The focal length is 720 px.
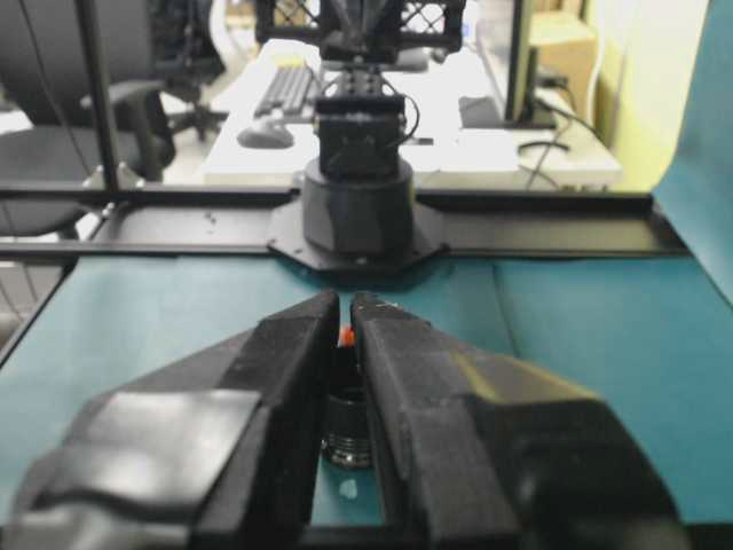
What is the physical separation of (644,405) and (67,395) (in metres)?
0.484

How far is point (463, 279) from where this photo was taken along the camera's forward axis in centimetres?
79.3

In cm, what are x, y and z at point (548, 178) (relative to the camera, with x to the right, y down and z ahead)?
(27.2, -21.2, 116.6)

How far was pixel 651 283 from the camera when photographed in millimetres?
797

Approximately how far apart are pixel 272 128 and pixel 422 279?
60.5cm

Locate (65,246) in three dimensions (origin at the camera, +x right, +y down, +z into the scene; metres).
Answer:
(-0.364, -0.071, 0.821)

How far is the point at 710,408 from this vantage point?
0.602 m

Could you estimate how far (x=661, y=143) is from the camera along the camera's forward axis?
1.867 m

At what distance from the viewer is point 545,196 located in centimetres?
96.5

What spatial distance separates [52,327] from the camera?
68.5cm

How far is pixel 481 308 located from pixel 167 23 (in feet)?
10.646

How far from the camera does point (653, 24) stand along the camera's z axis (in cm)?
184.9

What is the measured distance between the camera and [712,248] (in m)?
0.809

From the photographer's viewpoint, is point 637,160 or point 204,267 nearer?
point 204,267

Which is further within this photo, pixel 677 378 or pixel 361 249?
pixel 361 249

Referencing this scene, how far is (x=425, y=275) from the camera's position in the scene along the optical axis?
2.613 feet

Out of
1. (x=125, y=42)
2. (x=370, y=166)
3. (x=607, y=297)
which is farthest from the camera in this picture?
(x=125, y=42)

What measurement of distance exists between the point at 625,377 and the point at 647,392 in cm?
2.5

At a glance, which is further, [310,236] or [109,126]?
[109,126]

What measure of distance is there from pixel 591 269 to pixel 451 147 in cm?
48.9

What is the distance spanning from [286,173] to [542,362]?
630mm

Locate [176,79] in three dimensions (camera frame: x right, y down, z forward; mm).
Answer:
(-1007, -1131, 3514)

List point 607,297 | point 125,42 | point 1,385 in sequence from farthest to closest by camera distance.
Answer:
point 125,42
point 607,297
point 1,385
